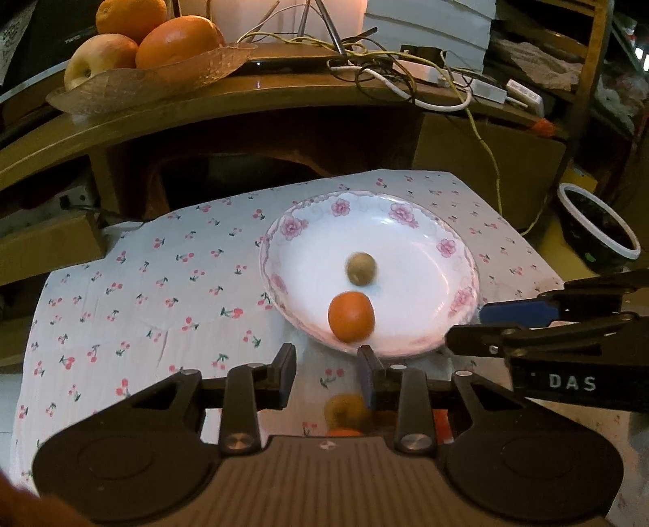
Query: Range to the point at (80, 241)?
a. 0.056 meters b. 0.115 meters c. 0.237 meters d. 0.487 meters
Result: c
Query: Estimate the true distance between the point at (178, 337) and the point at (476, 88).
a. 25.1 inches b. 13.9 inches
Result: a
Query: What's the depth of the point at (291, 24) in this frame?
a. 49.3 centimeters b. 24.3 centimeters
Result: a
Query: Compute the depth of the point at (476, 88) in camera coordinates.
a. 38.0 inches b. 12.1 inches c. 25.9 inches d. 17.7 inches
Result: d
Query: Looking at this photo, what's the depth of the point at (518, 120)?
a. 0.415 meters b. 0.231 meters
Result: a
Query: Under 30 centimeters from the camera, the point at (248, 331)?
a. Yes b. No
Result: a
